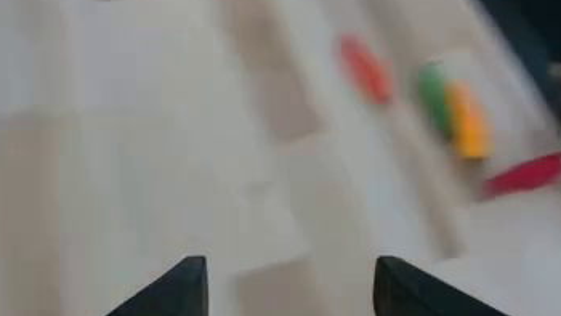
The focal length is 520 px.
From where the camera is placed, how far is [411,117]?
347 mm

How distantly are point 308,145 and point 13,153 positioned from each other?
7.28 inches

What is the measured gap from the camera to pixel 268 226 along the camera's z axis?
0.991 feet

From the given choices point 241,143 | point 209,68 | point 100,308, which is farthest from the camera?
point 209,68

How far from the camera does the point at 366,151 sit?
0.33 meters

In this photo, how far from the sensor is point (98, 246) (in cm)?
28.8

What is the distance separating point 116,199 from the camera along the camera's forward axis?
0.995 feet

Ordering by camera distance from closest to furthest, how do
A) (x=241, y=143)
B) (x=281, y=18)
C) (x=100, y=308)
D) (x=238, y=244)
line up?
(x=100, y=308)
(x=238, y=244)
(x=241, y=143)
(x=281, y=18)

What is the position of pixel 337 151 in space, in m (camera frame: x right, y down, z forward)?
(0.035, -0.003, 0.331)

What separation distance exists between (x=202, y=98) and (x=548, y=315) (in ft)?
0.79

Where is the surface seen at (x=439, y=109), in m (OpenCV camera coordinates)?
(0.101, -0.030, 0.342)

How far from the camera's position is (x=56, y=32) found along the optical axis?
1.190ft

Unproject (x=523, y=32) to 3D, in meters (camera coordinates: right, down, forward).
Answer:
(0.172, -0.089, 0.389)

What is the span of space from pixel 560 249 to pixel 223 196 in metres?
0.20

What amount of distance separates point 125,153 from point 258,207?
0.09 m

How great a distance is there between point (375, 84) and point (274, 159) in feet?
0.29

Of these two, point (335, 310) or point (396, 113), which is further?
point (396, 113)

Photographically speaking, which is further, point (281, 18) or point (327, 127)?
point (281, 18)

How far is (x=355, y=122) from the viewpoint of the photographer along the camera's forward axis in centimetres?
34.2

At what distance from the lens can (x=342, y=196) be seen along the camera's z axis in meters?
0.32

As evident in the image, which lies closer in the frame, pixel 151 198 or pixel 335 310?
pixel 335 310

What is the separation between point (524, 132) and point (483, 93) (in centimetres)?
3.7

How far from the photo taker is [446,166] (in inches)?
13.01
